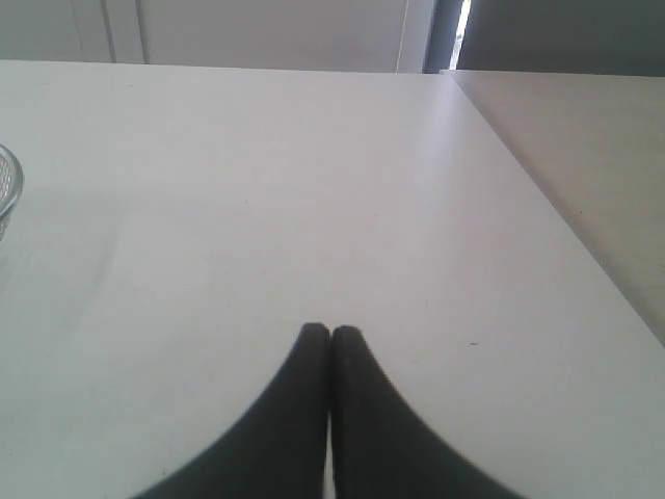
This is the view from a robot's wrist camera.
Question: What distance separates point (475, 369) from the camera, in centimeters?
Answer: approximately 31.0 cm

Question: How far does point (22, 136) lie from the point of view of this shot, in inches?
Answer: approximately 20.4 in

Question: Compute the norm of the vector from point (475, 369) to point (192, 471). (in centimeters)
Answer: approximately 27.3 cm

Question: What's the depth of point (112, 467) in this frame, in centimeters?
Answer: approximately 25.1 cm

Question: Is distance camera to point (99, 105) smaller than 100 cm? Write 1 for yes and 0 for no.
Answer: 1

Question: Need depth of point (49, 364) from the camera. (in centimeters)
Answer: approximately 29.9 cm

